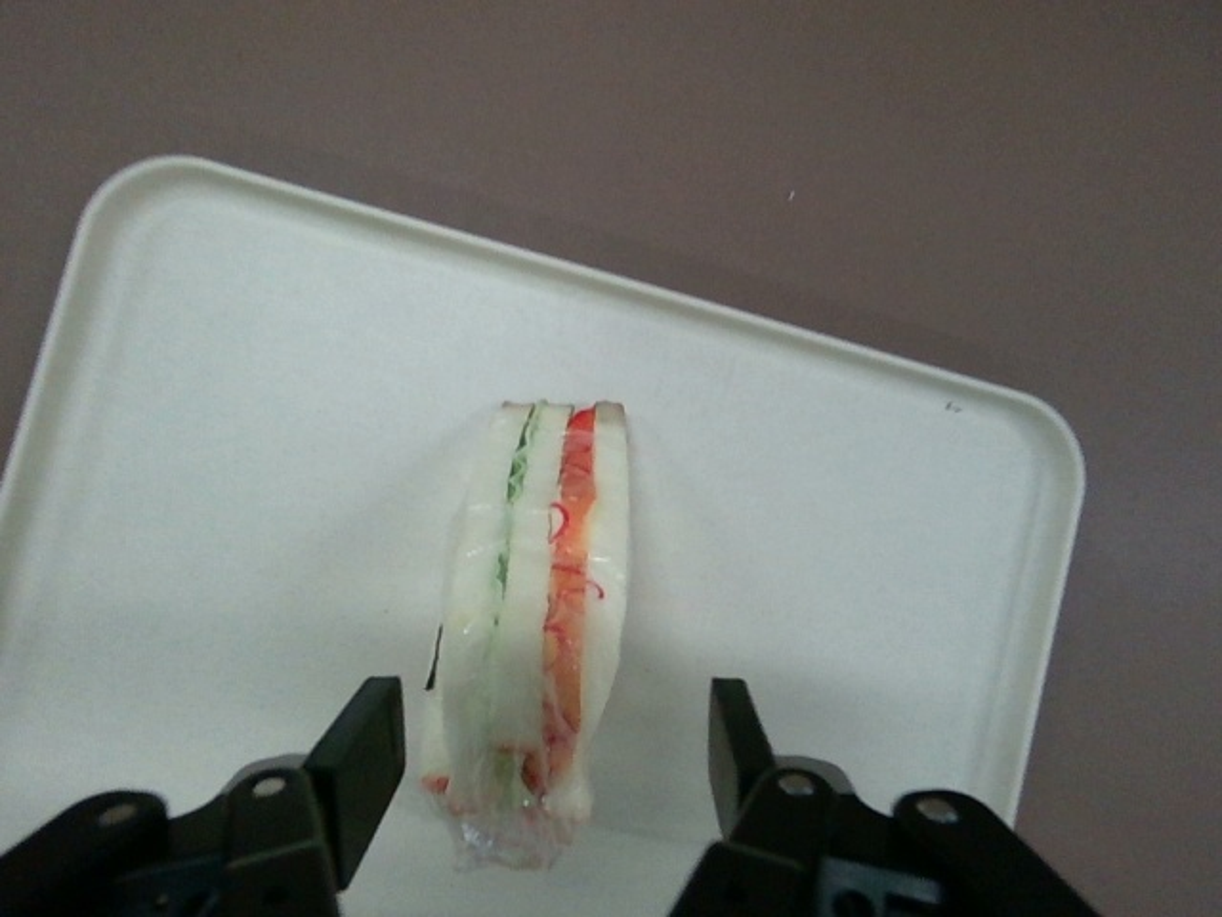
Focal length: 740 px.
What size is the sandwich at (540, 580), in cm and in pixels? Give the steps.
Physical span: about 13.7 cm
Edge pixels: (487, 860), (574, 408)
Apparent span = sqrt((574 - 487)^2 + (860 - 408)^2) = 460 px
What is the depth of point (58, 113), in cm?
25.9
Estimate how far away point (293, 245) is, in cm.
26.3
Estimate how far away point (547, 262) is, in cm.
27.0
